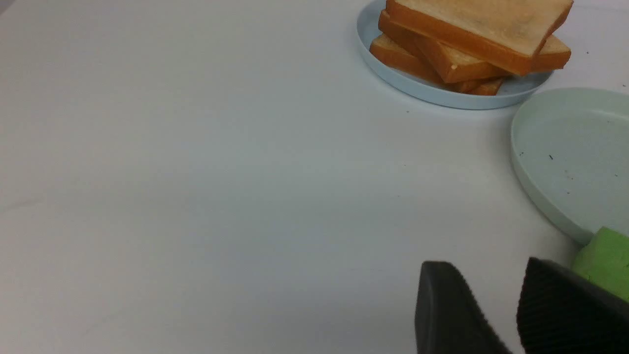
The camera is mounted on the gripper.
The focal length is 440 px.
Can you tell how far the spot at column 149, row 67 is from the camera? [centimetres] Roughly is fine.

About 38 cm.

Seen from the camera, which is farther off, the spot at column 331, row 339 or the spot at column 192, row 57?

The spot at column 192, row 57.

What's farther from the viewpoint: the spot at column 326, row 60 or the spot at column 396, row 338?

The spot at column 326, row 60.

How far is the spot at column 407, row 40 from me, looking through this camera? [centimetres] Roughly is fine.

About 39 cm.

How far from the camera would you say the spot at column 572, row 120 is? [centimetres] Roughly is fine.

About 38 cm.

